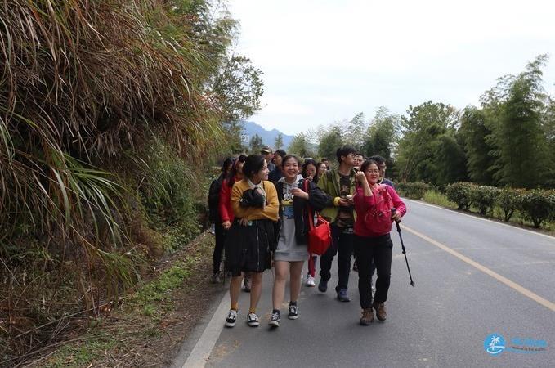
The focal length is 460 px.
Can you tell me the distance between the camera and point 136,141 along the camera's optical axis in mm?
4582

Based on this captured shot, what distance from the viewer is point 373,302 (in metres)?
4.93

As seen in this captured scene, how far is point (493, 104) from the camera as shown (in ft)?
86.2

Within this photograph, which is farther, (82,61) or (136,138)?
(136,138)

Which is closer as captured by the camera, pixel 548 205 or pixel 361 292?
pixel 361 292

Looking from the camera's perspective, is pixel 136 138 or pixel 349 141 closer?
pixel 136 138

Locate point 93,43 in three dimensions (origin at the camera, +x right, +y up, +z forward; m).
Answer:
(-1.42, 1.08, 3.54)

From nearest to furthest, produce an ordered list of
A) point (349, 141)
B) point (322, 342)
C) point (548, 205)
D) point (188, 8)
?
point (322, 342), point (188, 8), point (548, 205), point (349, 141)

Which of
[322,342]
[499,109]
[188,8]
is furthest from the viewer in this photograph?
[499,109]

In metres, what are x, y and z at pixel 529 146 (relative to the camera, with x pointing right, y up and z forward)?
(11.71, 1.73, 21.38)

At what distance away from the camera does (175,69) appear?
423cm

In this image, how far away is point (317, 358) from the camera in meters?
3.81

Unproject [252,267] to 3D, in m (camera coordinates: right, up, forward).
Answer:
(-0.24, -0.81, 4.44)

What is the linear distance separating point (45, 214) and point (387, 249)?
10.1ft

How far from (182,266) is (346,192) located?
2.94m

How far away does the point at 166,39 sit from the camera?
4.42 metres

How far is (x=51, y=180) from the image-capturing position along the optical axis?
2988 mm

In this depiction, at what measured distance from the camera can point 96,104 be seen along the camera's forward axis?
388 centimetres

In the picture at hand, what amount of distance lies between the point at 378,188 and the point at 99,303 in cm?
296

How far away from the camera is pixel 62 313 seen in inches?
173

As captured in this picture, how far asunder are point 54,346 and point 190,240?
554cm

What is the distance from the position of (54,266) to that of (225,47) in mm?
9722

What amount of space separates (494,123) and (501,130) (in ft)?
7.62
